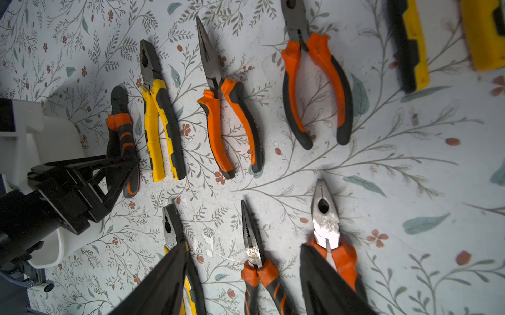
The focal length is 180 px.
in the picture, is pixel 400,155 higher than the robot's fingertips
Yes.
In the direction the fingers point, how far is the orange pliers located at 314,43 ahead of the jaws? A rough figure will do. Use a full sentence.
The approach-axis offset between the TCP and the orange pliers located at 314,43 is 11 cm.
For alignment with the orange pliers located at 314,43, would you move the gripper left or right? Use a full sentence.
For alignment with the orange pliers located at 314,43, the direction of travel is right.
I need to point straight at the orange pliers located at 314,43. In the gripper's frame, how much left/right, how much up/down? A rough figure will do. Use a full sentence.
To line the gripper up with the orange pliers located at 314,43 in its own frame, it should move 6 cm to the right and 10 cm up.
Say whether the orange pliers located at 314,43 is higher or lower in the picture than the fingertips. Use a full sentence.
The orange pliers located at 314,43 is higher in the picture.
